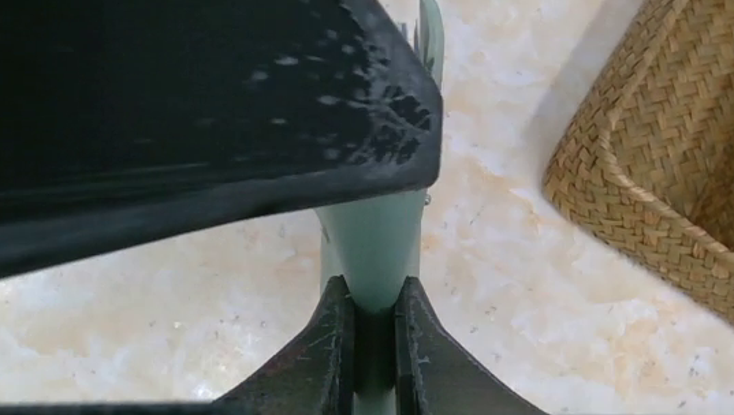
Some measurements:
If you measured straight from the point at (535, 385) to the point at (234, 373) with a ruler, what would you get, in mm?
Around 149 mm.
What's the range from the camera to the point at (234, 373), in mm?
Around 285 mm.
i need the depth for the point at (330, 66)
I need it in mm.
Around 60 mm.
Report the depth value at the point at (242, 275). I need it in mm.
Around 294 mm.
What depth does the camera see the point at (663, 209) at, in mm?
Around 250 mm.
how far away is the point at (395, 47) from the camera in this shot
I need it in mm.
Around 65 mm.
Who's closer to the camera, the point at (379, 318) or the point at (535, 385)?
The point at (379, 318).
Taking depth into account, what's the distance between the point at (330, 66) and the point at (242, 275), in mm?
Around 246 mm.
